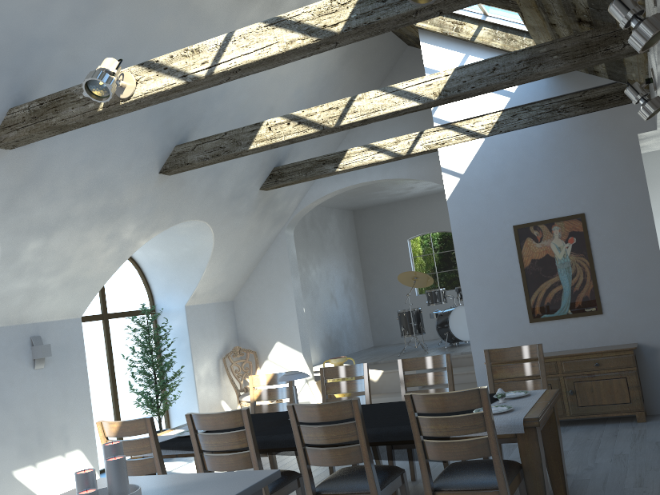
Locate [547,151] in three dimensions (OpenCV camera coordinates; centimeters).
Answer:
(229, -101, 743)

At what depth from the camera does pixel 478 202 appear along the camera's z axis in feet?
25.4

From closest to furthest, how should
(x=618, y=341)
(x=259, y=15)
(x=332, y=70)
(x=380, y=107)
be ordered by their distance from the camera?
(x=380, y=107), (x=259, y=15), (x=618, y=341), (x=332, y=70)

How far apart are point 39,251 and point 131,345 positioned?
2753 millimetres

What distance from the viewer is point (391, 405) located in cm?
527

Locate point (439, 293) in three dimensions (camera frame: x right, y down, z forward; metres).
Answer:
(1.88, 0.80, 12.17)

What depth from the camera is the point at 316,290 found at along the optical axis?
516 inches

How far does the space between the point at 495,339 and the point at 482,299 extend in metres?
0.45

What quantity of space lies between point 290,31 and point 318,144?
5063 millimetres

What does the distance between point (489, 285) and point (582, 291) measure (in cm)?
96

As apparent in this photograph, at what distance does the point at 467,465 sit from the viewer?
413 centimetres

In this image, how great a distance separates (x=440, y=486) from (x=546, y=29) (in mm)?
4054

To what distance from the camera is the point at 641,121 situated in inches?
278

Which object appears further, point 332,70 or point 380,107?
point 332,70

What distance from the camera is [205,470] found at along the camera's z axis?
15.0 feet

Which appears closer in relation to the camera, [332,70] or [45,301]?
[45,301]

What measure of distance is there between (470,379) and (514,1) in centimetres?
588

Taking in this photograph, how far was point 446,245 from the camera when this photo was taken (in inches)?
574

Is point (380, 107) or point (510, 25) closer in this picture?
point (380, 107)

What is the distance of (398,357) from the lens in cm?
1176

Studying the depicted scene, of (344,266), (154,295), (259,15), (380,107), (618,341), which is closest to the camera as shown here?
(380,107)

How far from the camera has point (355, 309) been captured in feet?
47.8

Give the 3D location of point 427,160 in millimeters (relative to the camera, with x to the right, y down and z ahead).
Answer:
(1282, -1146, 9295)
